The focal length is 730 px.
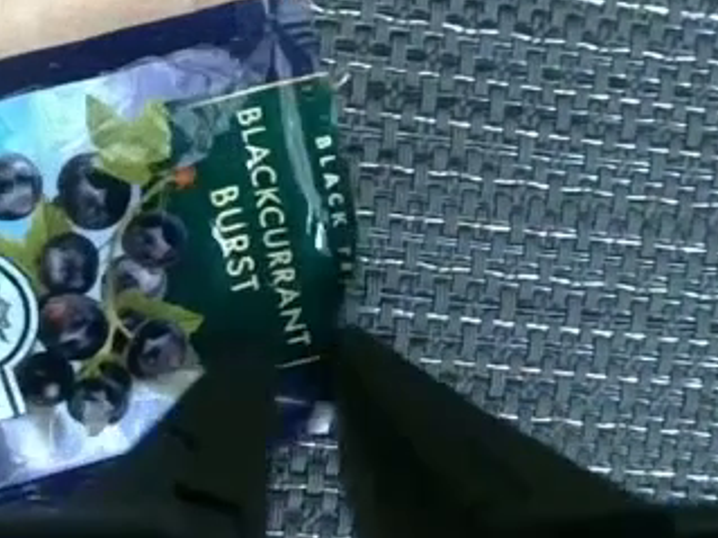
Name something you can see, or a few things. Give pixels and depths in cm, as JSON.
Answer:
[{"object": "mat", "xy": [478, 230], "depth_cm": 11.0}, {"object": "dark blue blackcurrant tea packet", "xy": [52, 278], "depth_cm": 9.3}]

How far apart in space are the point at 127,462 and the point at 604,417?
79 mm

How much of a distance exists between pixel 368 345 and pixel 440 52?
42 mm

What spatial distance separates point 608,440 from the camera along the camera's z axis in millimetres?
119

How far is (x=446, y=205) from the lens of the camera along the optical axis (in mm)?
108

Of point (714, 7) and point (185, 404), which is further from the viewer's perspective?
point (714, 7)

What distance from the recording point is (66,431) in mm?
95

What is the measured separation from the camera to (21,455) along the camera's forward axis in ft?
0.31

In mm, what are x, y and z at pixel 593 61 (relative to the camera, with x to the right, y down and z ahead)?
(33, -30, 110)

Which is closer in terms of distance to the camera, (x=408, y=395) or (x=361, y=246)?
(x=408, y=395)

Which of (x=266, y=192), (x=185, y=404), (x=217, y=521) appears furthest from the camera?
(x=266, y=192)

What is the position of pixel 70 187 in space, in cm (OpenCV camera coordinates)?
(-3.8, -1.1, 9.2)

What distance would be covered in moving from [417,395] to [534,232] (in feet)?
0.13

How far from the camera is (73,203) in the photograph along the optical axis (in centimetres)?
9.2

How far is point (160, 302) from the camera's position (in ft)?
0.32

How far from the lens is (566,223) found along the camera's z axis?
112 millimetres

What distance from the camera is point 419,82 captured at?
0.10 meters
